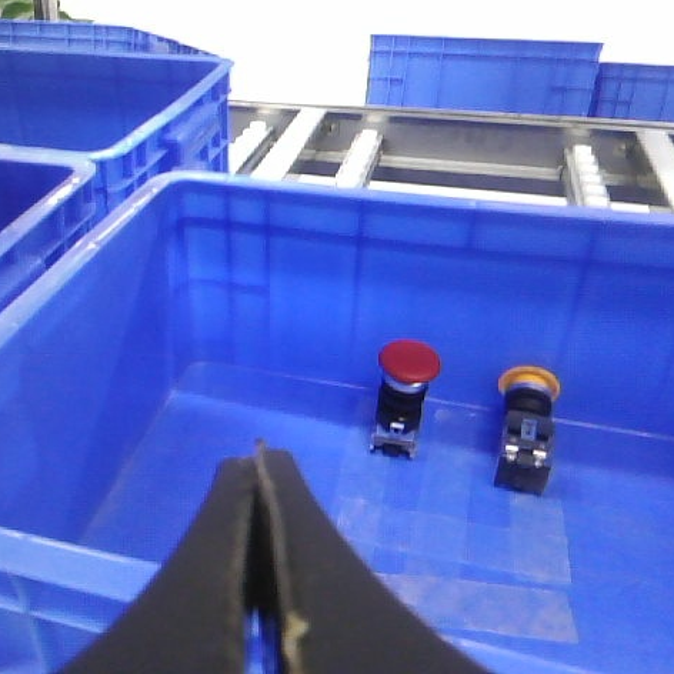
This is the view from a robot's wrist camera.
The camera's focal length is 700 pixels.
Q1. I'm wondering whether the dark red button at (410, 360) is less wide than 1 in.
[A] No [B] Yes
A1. [A] No

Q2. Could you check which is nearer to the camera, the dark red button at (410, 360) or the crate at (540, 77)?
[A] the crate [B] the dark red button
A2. [B] the dark red button

